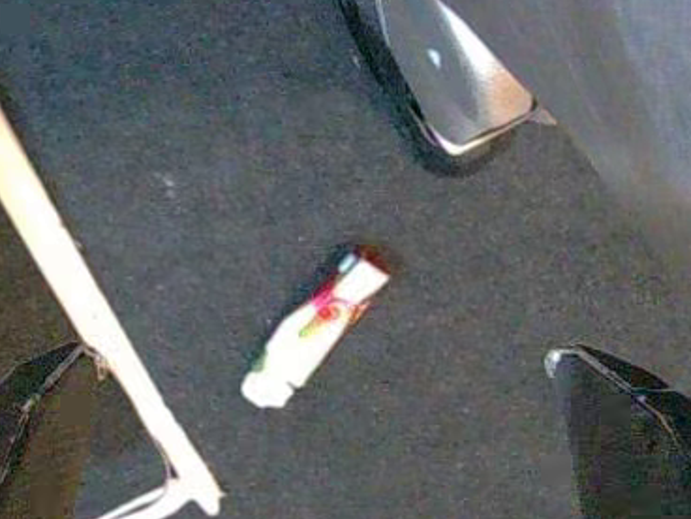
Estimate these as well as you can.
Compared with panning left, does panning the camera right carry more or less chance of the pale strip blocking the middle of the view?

Less.

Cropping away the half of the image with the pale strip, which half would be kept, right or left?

Right.

